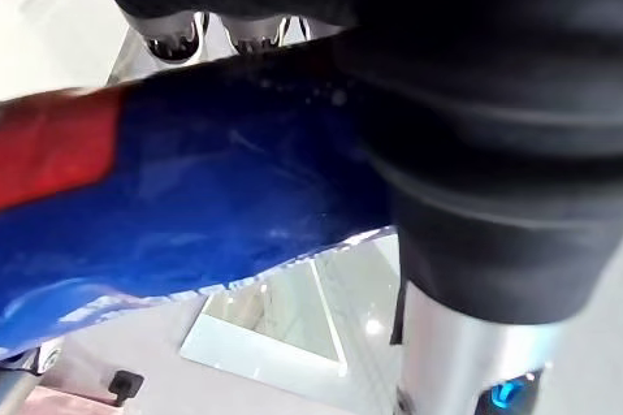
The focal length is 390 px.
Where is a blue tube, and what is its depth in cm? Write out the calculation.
Position in the image: (150, 197)
Edge pixels: (71, 88), (142, 306)
Apparent size = √((142 - 71)² + (306 - 88)²) = 229 px
True size ≈ 5.2 cm
Depth = focal length × true size / apparent size = 390 × 5.2 / 229 = 8.9 cm
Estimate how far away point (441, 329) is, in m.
0.074
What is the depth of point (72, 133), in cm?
8.6
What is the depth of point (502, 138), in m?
0.059
